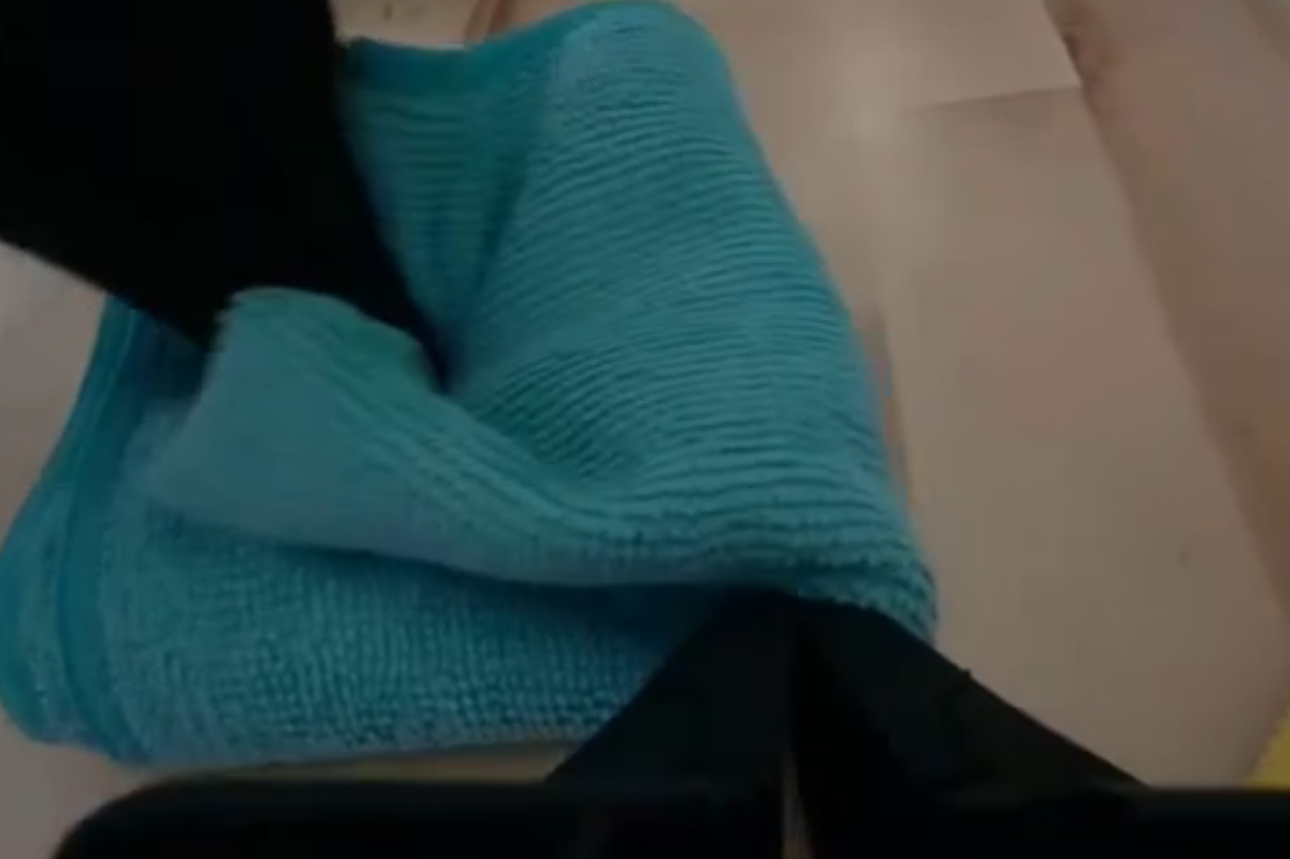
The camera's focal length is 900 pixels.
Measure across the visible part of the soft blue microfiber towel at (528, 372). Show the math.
Actual size ≈ 11.0 cm
Endpoints: (11, 528), (826, 283)
Apparent size = √((826 - 11)² + (528 - 283)²) = 851 px
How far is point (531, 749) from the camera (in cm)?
11.0
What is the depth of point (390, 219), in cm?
13.3
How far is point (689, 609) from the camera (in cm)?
10.5
